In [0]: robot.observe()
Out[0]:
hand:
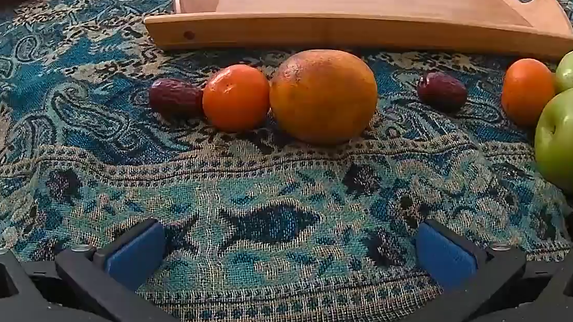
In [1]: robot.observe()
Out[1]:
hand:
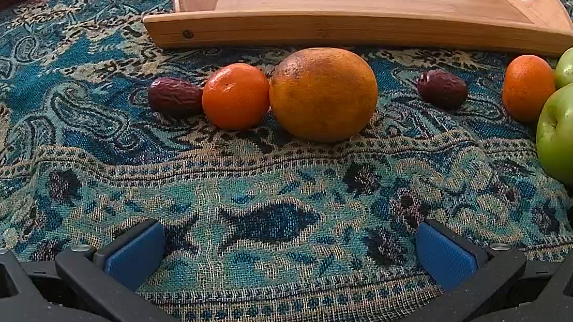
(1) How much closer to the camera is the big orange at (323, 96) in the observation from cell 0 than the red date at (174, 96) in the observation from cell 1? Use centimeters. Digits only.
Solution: 2.6
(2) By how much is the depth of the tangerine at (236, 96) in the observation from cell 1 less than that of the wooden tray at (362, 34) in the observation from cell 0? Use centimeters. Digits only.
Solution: 7.4
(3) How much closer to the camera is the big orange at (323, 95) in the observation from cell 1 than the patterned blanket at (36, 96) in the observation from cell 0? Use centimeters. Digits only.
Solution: 4.0
